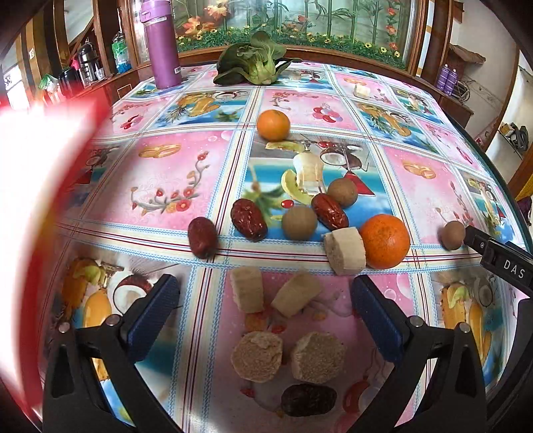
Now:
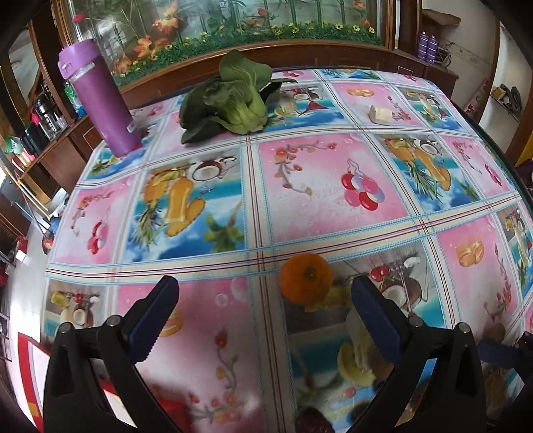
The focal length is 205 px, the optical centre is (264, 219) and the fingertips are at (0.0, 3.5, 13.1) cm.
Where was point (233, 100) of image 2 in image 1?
[254, 58]
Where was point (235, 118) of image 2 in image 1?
[253, 71]
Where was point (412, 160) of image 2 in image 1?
[376, 116]
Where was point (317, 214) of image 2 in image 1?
[290, 116]
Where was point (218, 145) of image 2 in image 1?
[237, 87]
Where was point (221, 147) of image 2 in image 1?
[239, 88]
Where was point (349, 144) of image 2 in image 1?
[328, 98]
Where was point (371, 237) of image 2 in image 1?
[324, 130]
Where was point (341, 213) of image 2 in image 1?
[306, 118]
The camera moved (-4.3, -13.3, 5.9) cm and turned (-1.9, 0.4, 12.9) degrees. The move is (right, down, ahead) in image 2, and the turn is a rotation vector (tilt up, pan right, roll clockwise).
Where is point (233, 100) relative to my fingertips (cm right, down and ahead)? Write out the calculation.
In image 1: (254, 58)
Lens distortion: too large to triangulate
Depth by eye ≈ 18.8 cm
Right of the camera ≈ -3.3 cm
Down from the camera ≈ -12.5 cm
From the fingertips = (right, down, depth) - fingertips = (-3.3, -12.5, 18.8) - (0.0, 3.5, 13.1) = (-3.3, -16.0, 5.7) cm
Would closing now pinch that exact spot? no
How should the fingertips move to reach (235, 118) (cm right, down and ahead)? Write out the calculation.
In image 1: (253, 71)
Lens distortion: too large to triangulate
Depth by eye ≈ 21.2 cm
Right of the camera ≈ -3.3 cm
Down from the camera ≈ -11.5 cm
From the fingertips = (right, down, depth) - fingertips = (-3.3, -11.5, 21.2) - (0.0, 3.5, 13.1) = (-3.3, -15.0, 8.1) cm
Would closing now pinch that exact spot? no
